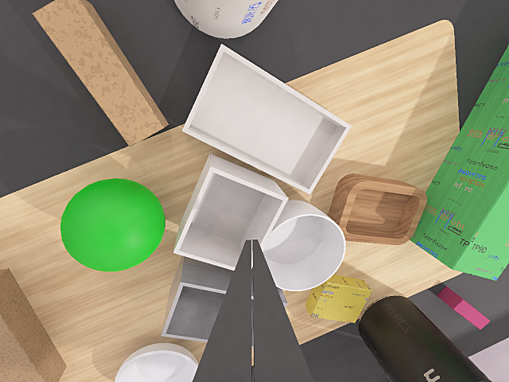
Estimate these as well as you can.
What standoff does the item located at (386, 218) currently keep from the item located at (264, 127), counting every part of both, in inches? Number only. 1.1
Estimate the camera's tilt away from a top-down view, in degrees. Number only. 22
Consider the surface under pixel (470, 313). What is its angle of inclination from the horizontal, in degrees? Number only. 0
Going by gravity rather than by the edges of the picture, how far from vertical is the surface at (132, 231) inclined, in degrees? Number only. 54
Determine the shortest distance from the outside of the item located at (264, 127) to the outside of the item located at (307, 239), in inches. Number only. 0.4
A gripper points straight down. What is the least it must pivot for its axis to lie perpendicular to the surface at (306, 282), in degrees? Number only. 88
